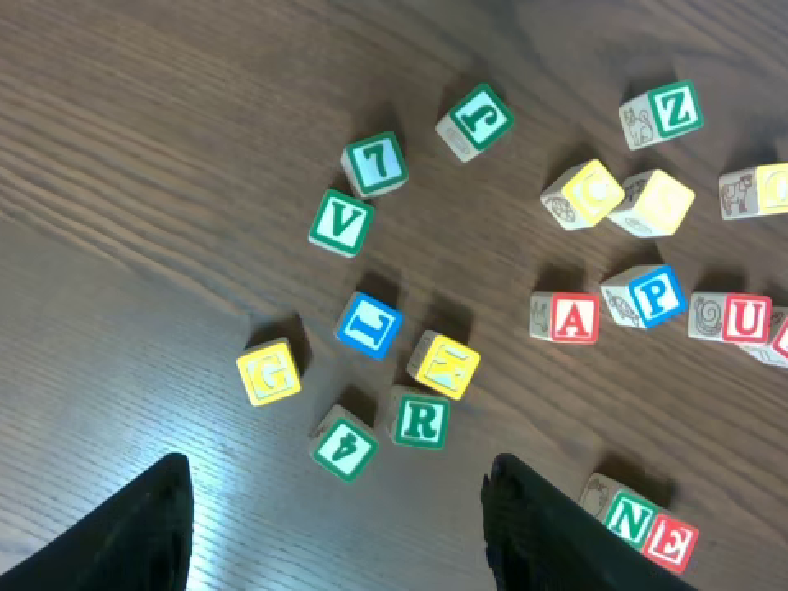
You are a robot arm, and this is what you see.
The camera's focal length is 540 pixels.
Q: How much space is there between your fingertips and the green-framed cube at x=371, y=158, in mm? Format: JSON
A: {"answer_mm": 240}
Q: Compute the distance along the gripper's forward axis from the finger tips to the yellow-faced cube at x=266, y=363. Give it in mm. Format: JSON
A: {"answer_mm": 186}
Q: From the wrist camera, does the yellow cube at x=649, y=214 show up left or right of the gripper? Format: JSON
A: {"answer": "right"}
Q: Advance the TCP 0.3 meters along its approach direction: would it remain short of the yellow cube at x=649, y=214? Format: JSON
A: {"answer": false}
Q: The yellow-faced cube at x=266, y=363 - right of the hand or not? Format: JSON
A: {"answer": false}
